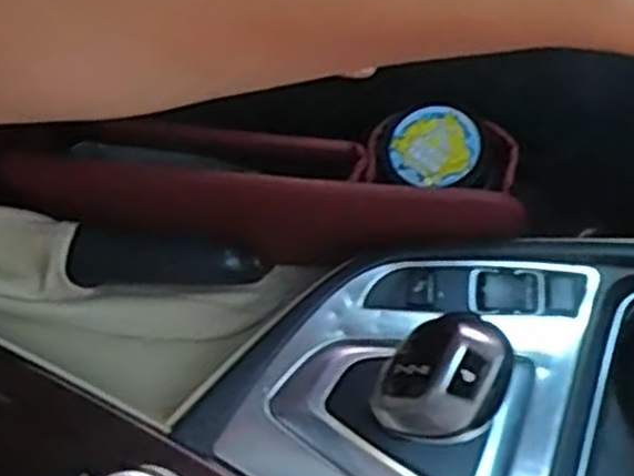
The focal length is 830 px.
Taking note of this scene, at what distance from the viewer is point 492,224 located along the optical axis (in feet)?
1.47

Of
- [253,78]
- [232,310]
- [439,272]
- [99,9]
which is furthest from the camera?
[232,310]

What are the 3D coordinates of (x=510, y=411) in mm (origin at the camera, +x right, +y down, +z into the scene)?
(100, 87, 423)

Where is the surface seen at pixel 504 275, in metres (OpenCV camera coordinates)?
(0.107, 0.020, 0.457)

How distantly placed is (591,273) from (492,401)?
162 mm

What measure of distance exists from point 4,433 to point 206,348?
0.12 meters

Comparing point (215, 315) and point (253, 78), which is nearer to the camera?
point (253, 78)

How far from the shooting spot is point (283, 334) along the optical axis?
462 millimetres

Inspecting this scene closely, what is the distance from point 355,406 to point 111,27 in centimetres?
26.2

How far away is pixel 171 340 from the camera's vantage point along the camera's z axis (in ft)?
1.77

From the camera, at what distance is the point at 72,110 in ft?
0.87

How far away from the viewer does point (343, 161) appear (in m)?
0.48

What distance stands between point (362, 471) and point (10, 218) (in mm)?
255

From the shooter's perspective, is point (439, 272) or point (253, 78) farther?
point (439, 272)

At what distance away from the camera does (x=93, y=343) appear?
0.54 metres

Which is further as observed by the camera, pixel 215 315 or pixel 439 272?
pixel 215 315

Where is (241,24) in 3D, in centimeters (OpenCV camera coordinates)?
(-1.9, -5.8, 22.2)

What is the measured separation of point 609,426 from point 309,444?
0.16 meters

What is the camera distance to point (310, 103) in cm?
50.8

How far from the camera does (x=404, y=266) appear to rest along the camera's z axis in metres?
0.46

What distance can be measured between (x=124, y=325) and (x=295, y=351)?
0.442 feet

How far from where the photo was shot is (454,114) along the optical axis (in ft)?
1.51

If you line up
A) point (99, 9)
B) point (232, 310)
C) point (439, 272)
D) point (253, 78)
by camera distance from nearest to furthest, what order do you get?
1. point (99, 9)
2. point (253, 78)
3. point (439, 272)
4. point (232, 310)
